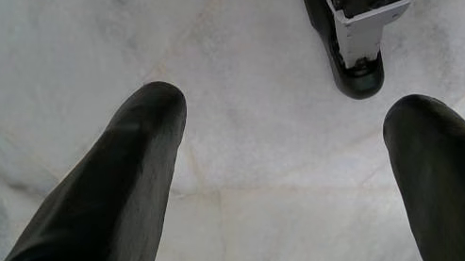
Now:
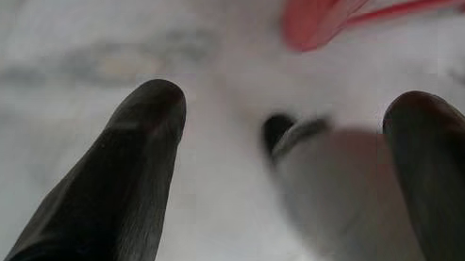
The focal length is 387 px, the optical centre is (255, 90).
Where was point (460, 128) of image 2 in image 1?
on the gripper
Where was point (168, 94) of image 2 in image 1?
on the gripper
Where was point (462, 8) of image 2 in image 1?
out of view
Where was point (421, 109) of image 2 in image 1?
on the gripper
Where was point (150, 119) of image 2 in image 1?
on the gripper
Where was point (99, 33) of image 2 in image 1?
out of view
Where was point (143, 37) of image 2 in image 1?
out of view
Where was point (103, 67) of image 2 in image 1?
out of view
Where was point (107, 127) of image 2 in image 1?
on the gripper
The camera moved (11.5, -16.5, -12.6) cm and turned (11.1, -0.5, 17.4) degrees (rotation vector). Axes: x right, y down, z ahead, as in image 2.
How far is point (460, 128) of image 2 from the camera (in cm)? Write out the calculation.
Same point in image 1: it moves with the camera, so can't triangulate
Depth by eye ~ 8.0 cm
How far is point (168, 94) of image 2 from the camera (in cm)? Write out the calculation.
Same point in image 1: it moves with the camera, so can't triangulate
Depth by eye ~ 9.8 cm
